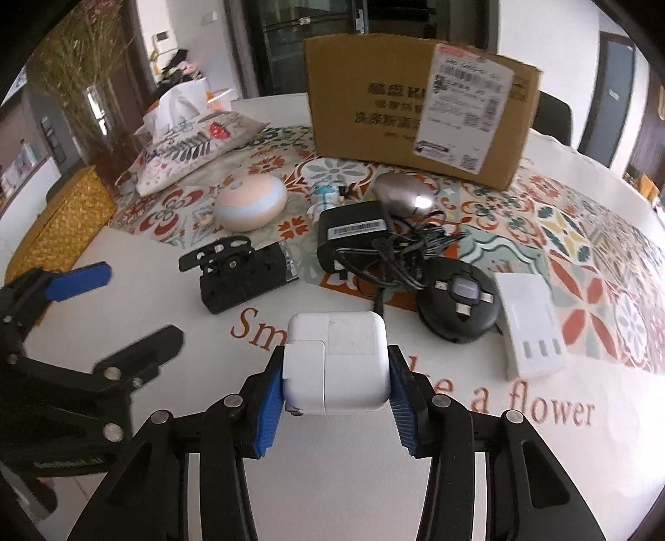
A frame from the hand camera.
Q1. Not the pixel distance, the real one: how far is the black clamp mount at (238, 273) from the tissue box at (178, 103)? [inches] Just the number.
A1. 13.3

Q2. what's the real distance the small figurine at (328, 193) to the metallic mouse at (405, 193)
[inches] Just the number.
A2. 2.5

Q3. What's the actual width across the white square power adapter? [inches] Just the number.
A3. 1.7

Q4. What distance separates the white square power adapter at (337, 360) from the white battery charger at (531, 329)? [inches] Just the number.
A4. 5.1

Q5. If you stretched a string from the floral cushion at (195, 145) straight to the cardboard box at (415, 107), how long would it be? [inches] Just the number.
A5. 11.8

